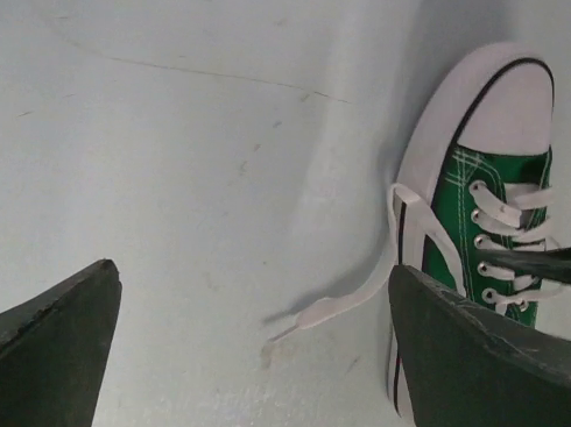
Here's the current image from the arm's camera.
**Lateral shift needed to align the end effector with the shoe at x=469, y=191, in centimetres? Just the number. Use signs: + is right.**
11.9

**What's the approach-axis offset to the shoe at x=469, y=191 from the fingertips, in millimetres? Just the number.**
102

